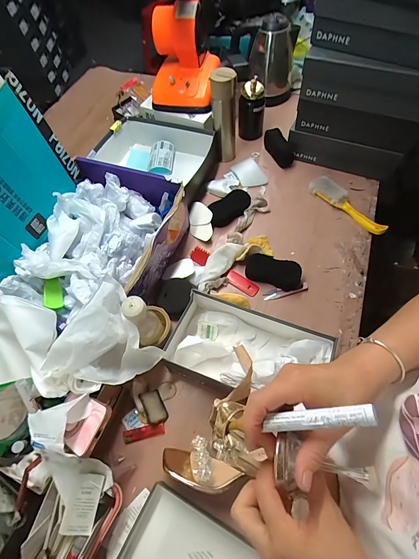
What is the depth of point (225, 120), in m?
0.812
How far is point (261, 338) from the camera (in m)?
0.555
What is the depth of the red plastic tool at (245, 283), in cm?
72.1
